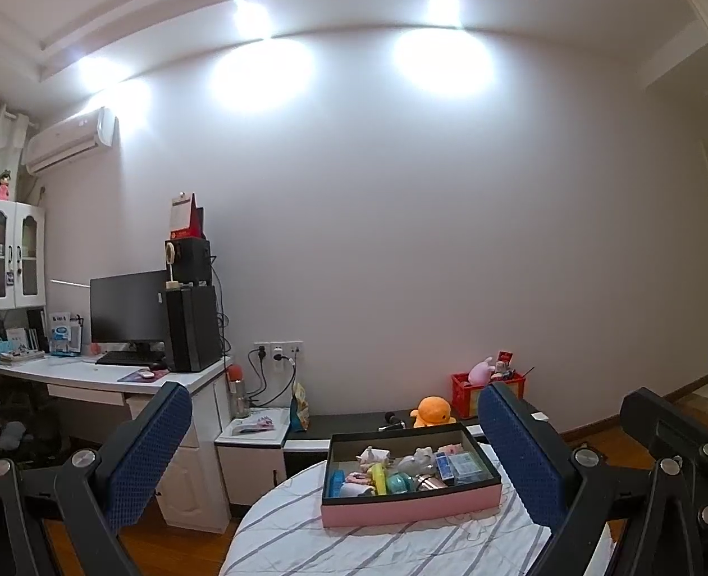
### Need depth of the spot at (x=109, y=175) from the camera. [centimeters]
164.1 cm

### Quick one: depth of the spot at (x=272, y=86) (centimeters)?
163.6 cm

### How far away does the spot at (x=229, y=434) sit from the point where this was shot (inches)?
52.3 in

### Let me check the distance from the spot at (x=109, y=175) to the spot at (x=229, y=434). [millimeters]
1660 mm

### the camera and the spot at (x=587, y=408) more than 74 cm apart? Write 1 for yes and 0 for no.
1

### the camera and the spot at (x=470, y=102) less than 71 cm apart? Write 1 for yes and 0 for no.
0

